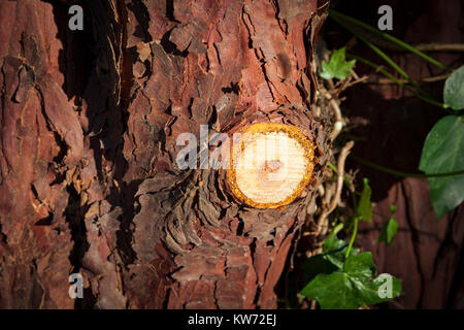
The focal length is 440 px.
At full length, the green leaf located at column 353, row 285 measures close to three inches.
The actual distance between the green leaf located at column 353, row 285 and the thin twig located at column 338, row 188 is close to three inches.
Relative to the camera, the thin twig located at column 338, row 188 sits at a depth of fourteen inches.
